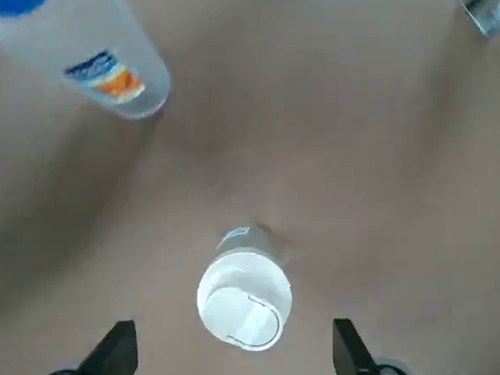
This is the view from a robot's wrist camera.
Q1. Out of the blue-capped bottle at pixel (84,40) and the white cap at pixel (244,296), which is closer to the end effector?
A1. The white cap — that one's closer.

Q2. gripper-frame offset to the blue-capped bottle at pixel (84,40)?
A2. Shift 0.112 m to the left, 0.159 m up and 0.099 m forward.

